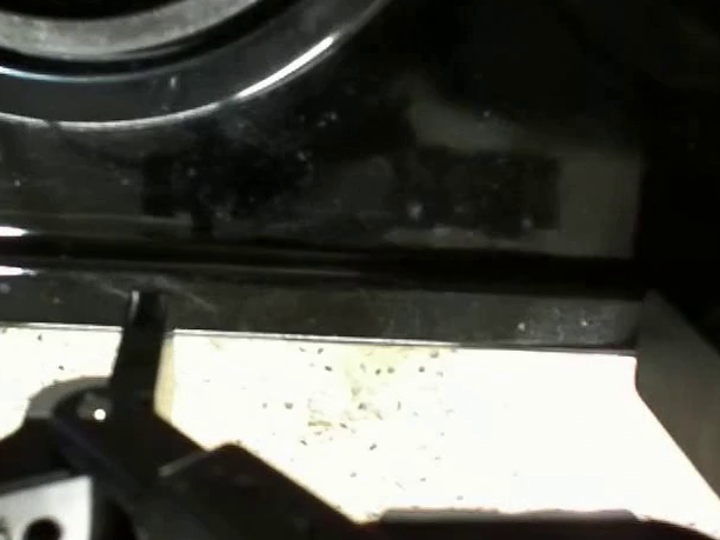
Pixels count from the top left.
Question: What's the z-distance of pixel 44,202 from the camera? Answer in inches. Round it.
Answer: Somewhere near 8 inches.

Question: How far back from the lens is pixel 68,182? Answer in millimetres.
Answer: The depth is 200 millimetres.

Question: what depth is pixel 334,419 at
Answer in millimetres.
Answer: Approximately 280 millimetres.

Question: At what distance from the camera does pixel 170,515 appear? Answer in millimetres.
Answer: About 90 millimetres from the camera.

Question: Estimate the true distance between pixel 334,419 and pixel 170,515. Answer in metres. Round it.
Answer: 0.19 metres

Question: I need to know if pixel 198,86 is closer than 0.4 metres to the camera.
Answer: yes

